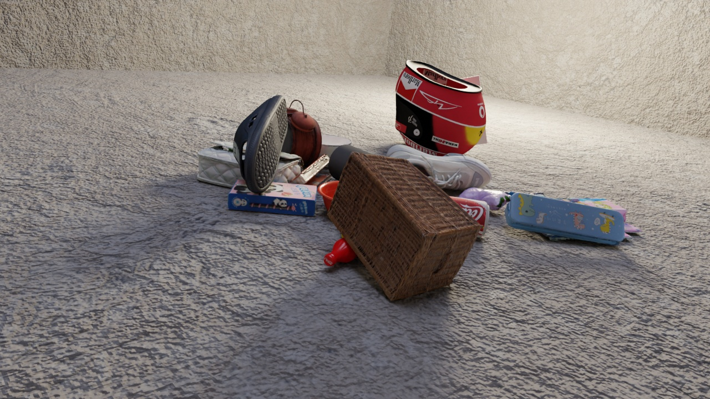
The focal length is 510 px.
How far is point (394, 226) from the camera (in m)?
0.651
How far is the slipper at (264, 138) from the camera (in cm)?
95.1
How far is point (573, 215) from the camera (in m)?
0.981
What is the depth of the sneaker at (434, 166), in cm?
110.2
